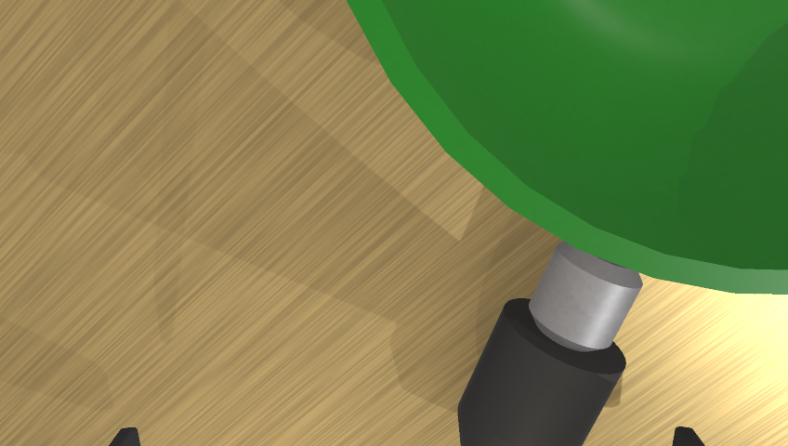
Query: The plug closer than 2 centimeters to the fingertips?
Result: no
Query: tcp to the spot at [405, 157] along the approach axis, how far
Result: 1.1 centimeters
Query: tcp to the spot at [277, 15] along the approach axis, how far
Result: 1.2 centimeters
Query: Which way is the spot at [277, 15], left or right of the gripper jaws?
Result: left
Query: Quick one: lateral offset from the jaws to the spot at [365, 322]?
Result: 0.7 centimeters to the left
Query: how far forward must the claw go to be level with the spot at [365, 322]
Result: 1.0 centimeters
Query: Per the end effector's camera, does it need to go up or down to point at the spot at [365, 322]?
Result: up
